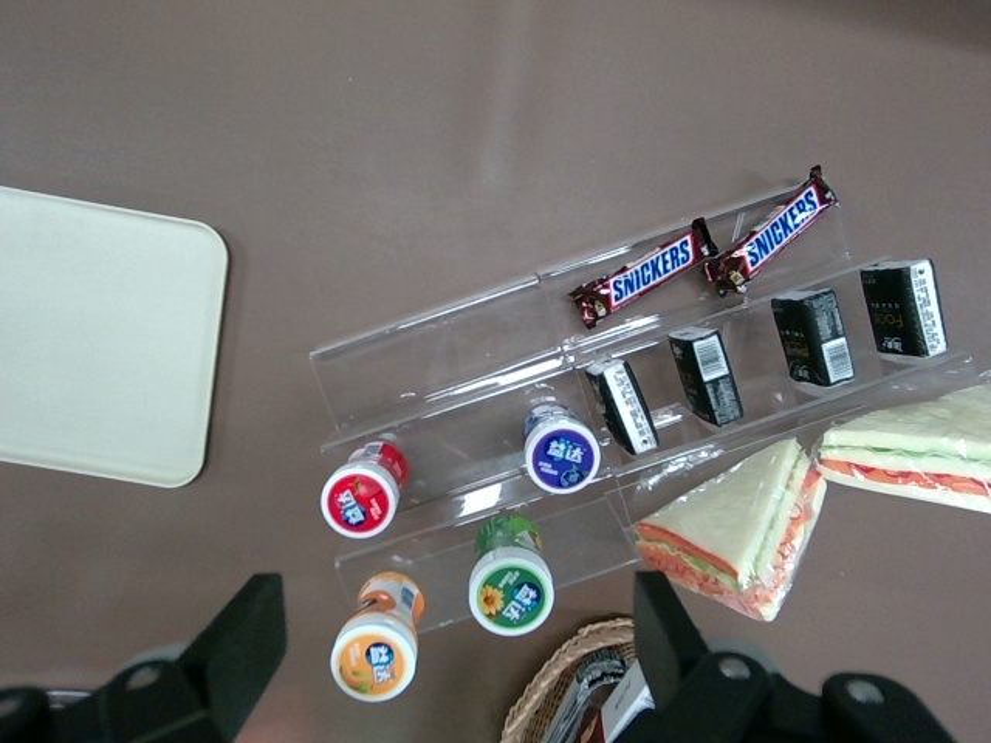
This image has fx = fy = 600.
<question>which direction should the gripper slide sideways so it gets closer to the green gum?</question>
<answer>Right.</answer>
<question>Is it more than 20 cm in a straight line from the gripper's fingertips to the orange-lidded bottle? True or false?</question>
<answer>True.</answer>
